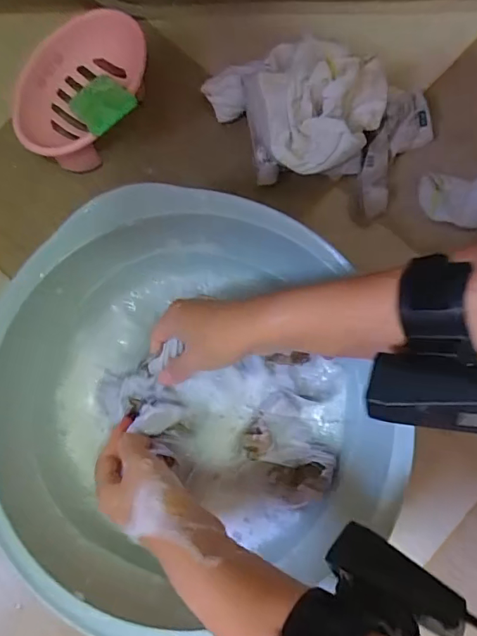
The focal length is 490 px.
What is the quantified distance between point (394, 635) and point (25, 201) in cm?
48.3

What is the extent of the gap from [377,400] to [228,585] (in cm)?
12.4

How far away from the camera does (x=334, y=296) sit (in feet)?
0.979

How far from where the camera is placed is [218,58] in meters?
0.589

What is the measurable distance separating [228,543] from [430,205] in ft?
1.242

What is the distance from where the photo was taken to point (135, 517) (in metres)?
0.322

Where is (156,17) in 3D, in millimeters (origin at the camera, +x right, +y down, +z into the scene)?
(-90, -332, 540)

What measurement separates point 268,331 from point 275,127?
0.769 feet

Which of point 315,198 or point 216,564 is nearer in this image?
point 216,564

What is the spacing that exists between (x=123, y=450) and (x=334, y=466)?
170mm

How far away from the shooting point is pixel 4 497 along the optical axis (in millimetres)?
353

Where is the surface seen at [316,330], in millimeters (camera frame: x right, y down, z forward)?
(49, 8, 310)

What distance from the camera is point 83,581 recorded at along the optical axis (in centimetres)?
35.1

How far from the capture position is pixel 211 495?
40.4 cm

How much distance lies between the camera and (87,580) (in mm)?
354

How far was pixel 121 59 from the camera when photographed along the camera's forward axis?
1.606 ft

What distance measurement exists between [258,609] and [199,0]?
59.4 centimetres

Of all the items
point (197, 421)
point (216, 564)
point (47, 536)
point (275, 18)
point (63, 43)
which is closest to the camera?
point (216, 564)

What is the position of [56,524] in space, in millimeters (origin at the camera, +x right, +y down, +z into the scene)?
(-139, 158, 377)

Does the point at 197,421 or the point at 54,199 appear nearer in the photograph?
the point at 197,421

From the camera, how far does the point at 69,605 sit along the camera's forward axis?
1.077 feet

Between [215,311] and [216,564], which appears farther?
[215,311]

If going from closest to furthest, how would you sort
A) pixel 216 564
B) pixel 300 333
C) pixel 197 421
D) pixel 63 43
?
pixel 216 564 → pixel 300 333 → pixel 197 421 → pixel 63 43
